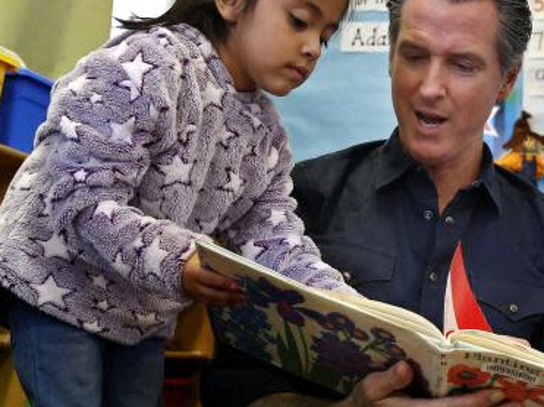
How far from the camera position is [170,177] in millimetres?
1399

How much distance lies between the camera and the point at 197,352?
2.79 meters

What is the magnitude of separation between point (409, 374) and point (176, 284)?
0.30 metres

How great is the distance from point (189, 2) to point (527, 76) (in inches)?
55.0

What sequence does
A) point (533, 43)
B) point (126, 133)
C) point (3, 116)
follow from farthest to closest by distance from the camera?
point (533, 43) > point (3, 116) > point (126, 133)

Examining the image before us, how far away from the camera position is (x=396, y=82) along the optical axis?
152 cm

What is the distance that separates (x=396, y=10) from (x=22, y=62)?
1094 millimetres

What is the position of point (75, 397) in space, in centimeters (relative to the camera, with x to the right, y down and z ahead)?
(-25, 25, 143)

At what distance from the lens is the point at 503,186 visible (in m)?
1.52

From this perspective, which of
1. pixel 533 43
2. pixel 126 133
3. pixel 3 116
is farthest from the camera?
pixel 533 43

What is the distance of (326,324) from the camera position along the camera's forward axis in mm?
1002

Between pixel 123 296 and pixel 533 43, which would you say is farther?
pixel 533 43

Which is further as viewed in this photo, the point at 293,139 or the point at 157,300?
the point at 293,139

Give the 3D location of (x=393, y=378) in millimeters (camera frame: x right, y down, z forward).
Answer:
(116, 167, 1042)

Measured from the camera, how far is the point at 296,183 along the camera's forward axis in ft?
5.22

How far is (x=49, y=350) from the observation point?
1433 mm

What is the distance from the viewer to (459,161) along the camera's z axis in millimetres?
1507

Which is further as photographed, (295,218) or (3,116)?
(3,116)

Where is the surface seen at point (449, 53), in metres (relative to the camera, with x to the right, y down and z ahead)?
(0.24, -0.21, 1.50)

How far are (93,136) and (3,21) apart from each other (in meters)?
1.29

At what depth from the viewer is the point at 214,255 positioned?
3.39ft

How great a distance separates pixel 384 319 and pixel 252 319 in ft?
0.90

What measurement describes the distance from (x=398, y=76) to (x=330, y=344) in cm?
57
